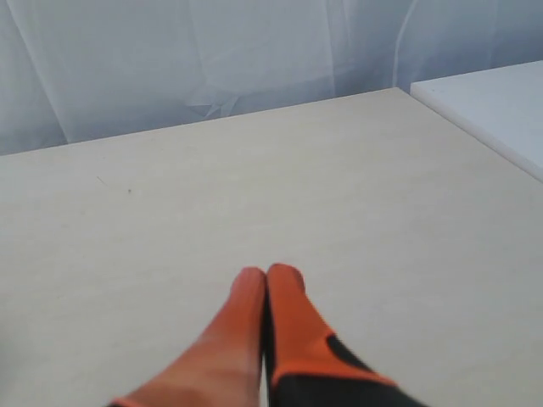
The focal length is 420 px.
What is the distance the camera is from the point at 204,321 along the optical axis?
0.341 m

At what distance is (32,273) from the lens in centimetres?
41.4

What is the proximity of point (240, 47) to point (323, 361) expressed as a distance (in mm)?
667

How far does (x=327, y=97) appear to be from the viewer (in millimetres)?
761

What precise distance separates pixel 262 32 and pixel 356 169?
304mm

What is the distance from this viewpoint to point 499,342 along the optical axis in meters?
0.302

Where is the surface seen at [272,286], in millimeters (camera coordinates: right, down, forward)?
(1, 25, 102)

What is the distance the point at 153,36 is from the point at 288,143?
275 millimetres

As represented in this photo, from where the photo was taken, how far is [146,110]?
2.336ft

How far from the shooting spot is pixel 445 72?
777 mm

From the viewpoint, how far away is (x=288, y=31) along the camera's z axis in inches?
27.01

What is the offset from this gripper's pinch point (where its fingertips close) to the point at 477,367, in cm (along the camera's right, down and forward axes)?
(14.2, 9.2, 16.7)

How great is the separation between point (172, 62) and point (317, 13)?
247 mm

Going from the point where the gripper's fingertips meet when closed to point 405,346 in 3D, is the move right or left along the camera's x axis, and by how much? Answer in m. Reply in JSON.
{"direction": "right", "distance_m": 0.098}

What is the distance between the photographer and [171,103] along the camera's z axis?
28.13 inches

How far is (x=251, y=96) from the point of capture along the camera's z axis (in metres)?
0.733

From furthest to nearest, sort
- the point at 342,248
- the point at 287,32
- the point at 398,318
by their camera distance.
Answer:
the point at 287,32 → the point at 342,248 → the point at 398,318

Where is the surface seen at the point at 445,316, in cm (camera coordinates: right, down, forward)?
(13.5, 10.1, 32.4)

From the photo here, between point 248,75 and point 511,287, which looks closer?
point 511,287

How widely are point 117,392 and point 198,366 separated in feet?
0.896

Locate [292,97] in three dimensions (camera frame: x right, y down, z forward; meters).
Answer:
(0.040, -0.158, 0.748)

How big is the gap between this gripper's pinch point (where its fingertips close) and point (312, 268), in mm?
267

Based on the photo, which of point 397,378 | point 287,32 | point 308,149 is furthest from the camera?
point 287,32

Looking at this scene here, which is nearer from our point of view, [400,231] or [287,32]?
[400,231]

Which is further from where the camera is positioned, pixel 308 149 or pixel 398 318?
pixel 308 149

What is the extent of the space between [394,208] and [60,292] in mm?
337

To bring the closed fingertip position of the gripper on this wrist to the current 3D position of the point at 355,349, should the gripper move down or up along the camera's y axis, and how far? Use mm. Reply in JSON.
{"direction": "down", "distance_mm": 88}
